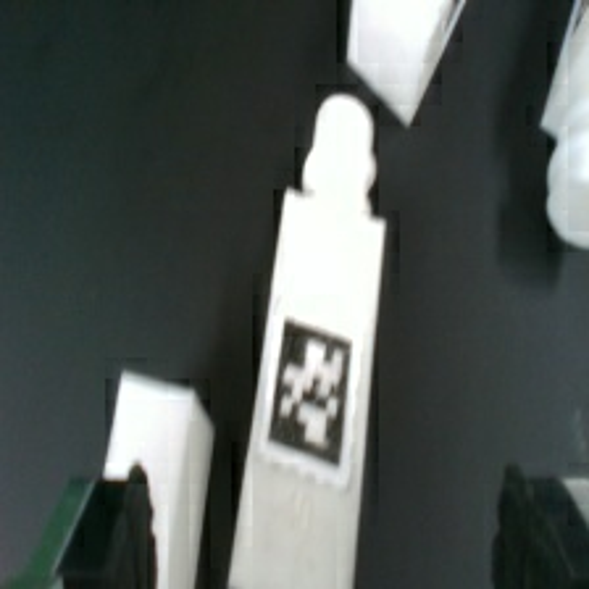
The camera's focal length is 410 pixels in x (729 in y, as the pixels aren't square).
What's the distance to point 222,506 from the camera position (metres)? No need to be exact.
~0.13 m
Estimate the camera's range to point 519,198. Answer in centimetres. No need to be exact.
~15 cm
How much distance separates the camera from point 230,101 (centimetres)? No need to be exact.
~16 cm
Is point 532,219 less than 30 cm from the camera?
yep
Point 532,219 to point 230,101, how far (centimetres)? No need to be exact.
~12 cm
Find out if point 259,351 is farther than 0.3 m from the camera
nope
